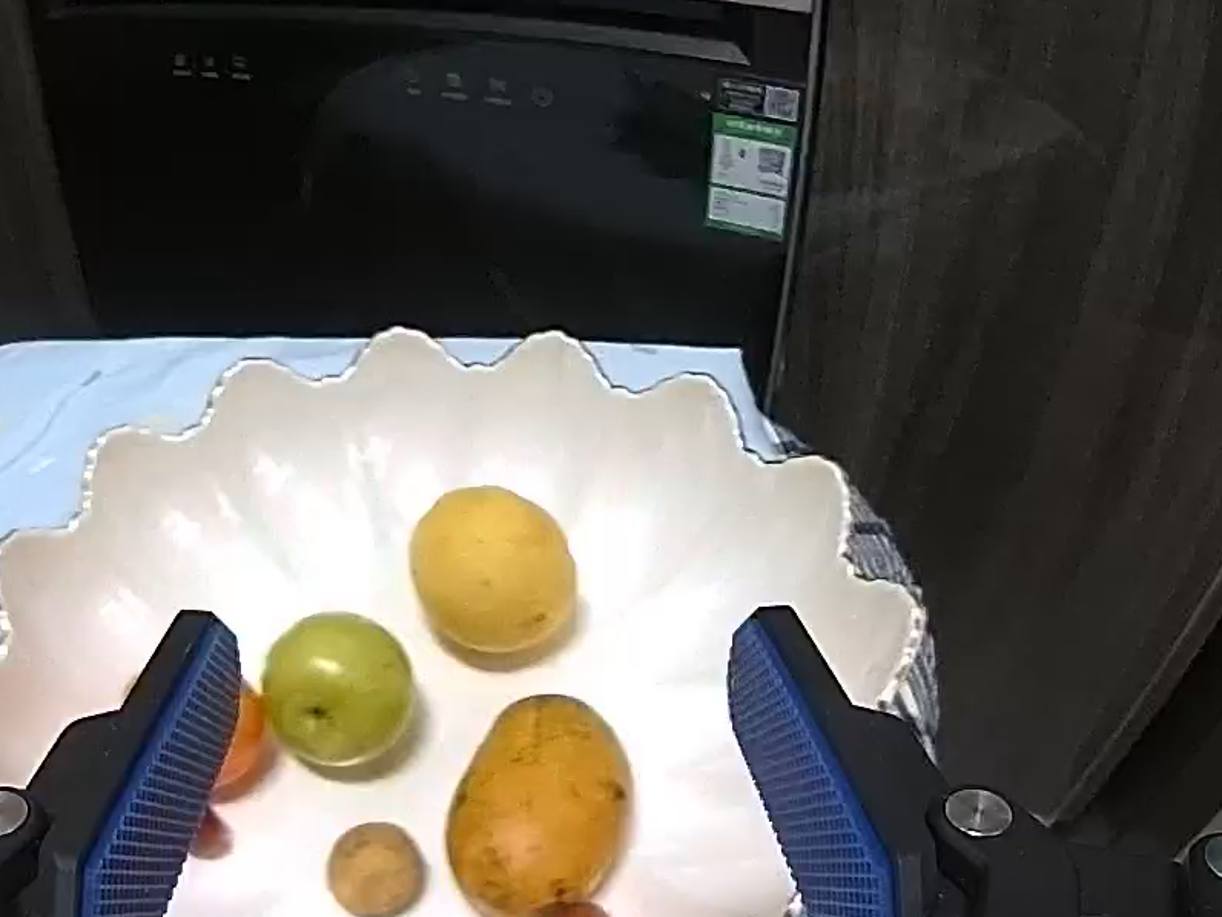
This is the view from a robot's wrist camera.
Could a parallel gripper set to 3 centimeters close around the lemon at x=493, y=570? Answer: No
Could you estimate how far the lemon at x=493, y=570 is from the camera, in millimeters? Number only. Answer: 291
